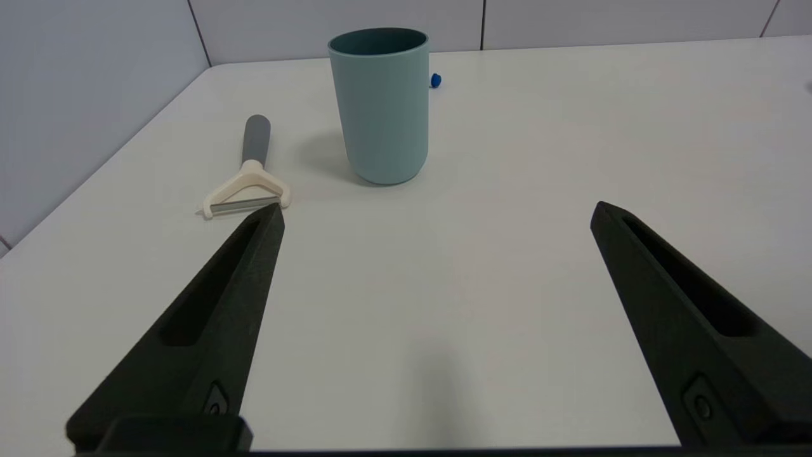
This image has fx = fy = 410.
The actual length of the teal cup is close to 12.0 cm.
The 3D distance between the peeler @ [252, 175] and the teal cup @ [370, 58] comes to 14.6 cm.
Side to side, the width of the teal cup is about 6.6 cm.
